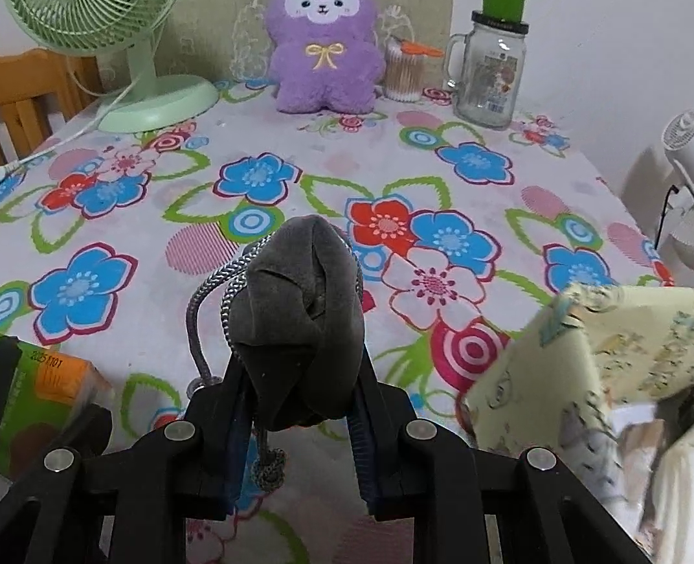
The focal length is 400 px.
Seen from the camera, the spot at 217,460 lies at a depth of 7.2 centimetres.
Comparing how far the spot at 403,173 and the spot at 108,385 are from the camera, the farther is the spot at 403,173.
The spot at 313,66 is at a depth of 41.0 centimetres.
The distance separating the spot at 125,322 and the spot at 607,208 is roughly 44.8 centimetres.
The z-distance from the camera to the spot at 607,208 is 35.4 centimetres.
Of the pair the spot at 467,81 and the spot at 125,322, the one farther out is the spot at 467,81.
